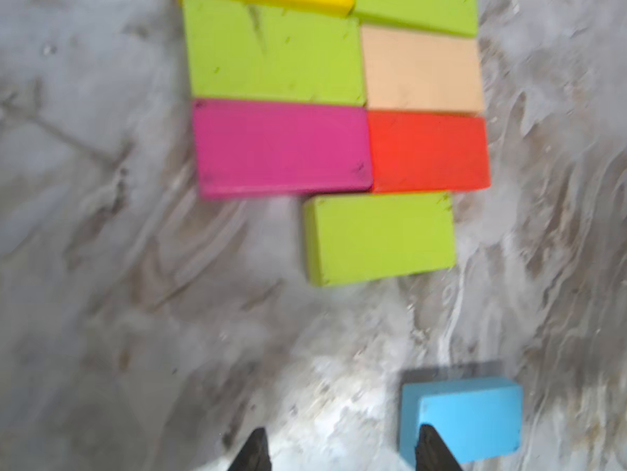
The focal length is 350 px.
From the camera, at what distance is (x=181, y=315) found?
0.122m

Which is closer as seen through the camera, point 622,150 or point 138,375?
point 138,375

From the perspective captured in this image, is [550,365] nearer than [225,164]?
No

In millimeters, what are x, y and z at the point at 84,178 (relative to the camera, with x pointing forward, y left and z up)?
(115, 69, 16)

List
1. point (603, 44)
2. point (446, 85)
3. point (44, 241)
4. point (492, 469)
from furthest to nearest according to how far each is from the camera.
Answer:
point (603, 44) → point (492, 469) → point (446, 85) → point (44, 241)

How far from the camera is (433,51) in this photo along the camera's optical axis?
0.142 m

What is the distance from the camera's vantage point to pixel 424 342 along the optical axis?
15.4cm

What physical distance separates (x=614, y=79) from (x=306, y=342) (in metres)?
0.237

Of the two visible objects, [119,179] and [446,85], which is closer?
[119,179]

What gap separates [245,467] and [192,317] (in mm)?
55

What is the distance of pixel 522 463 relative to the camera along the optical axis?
0.171 metres

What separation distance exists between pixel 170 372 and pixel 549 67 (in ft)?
0.745

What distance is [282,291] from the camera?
13.4 cm

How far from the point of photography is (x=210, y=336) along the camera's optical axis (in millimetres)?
125

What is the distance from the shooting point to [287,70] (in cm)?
12.1

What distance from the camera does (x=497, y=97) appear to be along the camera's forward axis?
0.566 feet

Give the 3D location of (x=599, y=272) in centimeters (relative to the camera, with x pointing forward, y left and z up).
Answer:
(19.5, -16.9, -2.0)

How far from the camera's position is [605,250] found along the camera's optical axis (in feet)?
0.648

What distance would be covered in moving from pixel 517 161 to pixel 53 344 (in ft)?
0.669

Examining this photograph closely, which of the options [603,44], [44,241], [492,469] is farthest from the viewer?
[603,44]

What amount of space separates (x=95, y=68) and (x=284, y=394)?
119mm

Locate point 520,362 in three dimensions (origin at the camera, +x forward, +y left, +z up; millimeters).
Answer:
(173, -106, -61)

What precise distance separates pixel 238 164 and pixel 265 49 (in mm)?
37
